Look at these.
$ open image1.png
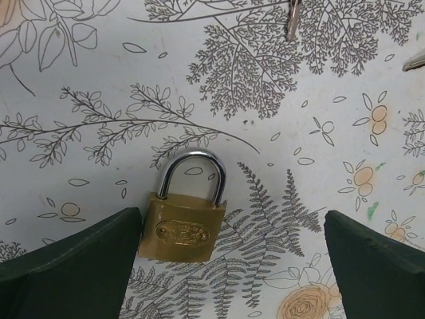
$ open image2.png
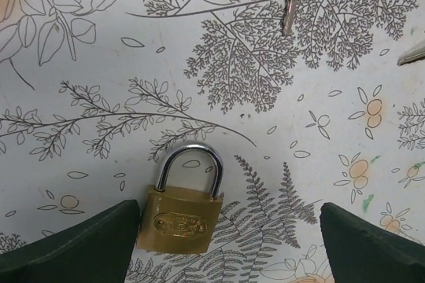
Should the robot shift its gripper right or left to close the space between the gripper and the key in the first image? right
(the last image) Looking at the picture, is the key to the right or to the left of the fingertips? right
